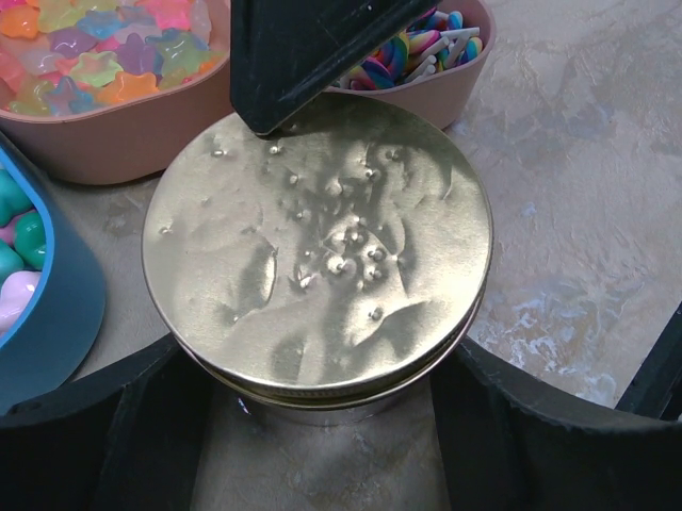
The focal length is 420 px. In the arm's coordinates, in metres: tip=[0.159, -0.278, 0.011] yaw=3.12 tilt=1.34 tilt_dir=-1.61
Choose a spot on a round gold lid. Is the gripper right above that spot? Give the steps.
Round gold lid: at (315, 256)
Spot straight below the gripper: (325, 327)
Gap right in the picture ≈ -0.002 m
Gap up in the picture ≈ -0.004 m
Picture right, in the arm's axes = (cos(yaw), sin(yaw)) = (cos(3.12), sin(3.12)) = (-1.000, 0.022)
Picture up, in the arm's axes = (-sin(yaw), cos(yaw)) = (-0.022, -1.000)
Move = gap right × picture right + gap up × picture up = -0.002 × (-1.000, 0.022) + (-0.004) × (-0.022, -1.000) = (0.002, 0.004) m
Target = tip + move = (0.159, -0.278) + (0.002, 0.004) = (0.161, -0.274) m
Length of the move = √(0.002² + 0.004²) = 0.004 m
Lined up (within 0.02 m)? 0.004 < 0.02, so yes
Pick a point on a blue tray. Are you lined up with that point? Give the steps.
Blue tray: at (50, 338)
Spot straight below the gripper: (325, 327)
Gap right in the picture ≈ -0.077 m
Gap up in the picture ≈ -0.013 m
Picture right, in the arm's axes = (cos(yaw), sin(yaw)) = (cos(3.12), sin(3.12)) = (-1.000, 0.022)
Picture up, in the arm's axes = (-sin(yaw), cos(yaw)) = (-0.022, -1.000)
Move = gap right × picture right + gap up × picture up = -0.077 × (-1.000, 0.022) + (-0.013) × (-0.022, -1.000) = (0.077, 0.011) m
Target = tip + move = (0.159, -0.278) + (0.077, 0.011) = (0.236, -0.267) m
Length of the move = √(0.077² + 0.011²) = 0.078 m
Lined up (within 0.02 m)? 0.078 ≥ 0.02, so no
